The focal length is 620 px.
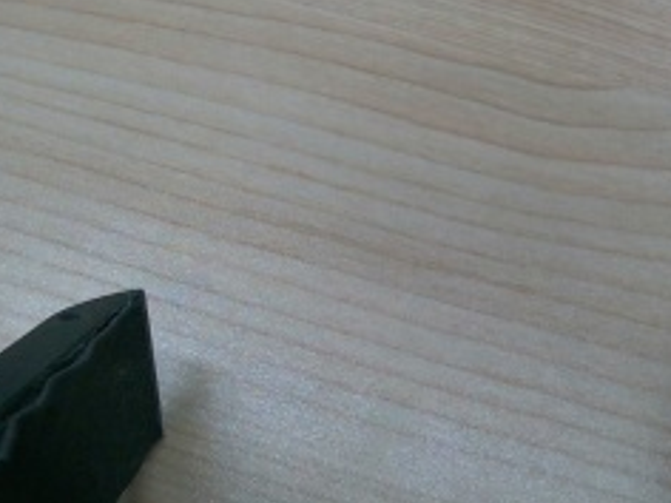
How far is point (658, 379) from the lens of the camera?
9.3 cm

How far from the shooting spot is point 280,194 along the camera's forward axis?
117 millimetres

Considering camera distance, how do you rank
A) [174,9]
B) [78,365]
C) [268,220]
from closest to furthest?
[78,365] < [268,220] < [174,9]

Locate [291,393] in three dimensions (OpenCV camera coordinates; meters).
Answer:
(-0.007, 0.023, 0.099)

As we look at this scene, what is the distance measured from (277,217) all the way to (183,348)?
0.094 ft

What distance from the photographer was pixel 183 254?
0.113 metres

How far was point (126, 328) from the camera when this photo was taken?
0.257 ft

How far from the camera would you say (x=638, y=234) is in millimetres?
106

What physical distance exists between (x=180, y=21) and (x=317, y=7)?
30 mm

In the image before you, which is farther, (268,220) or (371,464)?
(268,220)

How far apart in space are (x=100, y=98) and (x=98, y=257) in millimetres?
38

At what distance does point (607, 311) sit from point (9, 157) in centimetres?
11.6

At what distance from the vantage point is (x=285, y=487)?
9.2 centimetres

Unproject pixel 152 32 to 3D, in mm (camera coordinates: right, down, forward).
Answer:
(-40, -48, 141)

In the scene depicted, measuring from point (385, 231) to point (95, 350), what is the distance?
0.182 ft

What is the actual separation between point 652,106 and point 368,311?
0.236ft

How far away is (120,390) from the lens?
7.7 centimetres

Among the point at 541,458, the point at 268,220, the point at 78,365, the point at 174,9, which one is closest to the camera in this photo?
the point at 78,365

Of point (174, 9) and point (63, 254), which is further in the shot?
point (174, 9)

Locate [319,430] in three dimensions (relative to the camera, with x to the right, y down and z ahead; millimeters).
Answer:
(-2, 28, 95)

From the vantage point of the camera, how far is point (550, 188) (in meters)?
0.112

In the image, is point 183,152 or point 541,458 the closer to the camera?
point 541,458

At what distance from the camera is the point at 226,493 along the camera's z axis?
0.303ft
